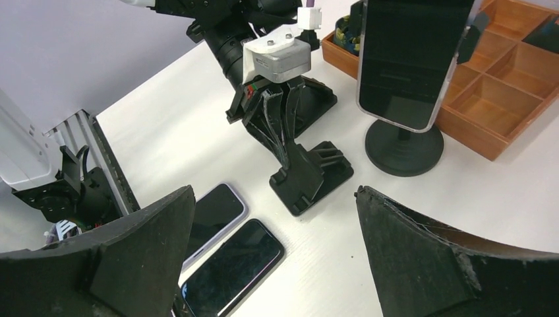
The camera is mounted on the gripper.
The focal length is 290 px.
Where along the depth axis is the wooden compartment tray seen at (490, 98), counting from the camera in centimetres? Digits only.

43.6

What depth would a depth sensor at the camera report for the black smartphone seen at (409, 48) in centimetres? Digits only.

21.8

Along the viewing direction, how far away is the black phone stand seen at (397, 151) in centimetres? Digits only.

42.2

